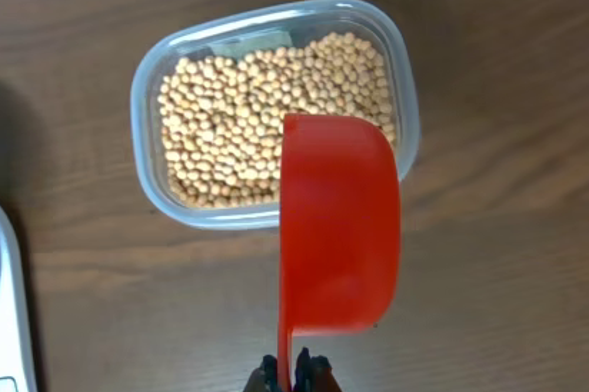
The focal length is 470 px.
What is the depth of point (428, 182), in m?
0.307
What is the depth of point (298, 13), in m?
0.254
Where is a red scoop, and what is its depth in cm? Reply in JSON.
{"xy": [340, 179], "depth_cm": 9.8}
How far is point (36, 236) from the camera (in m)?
0.358
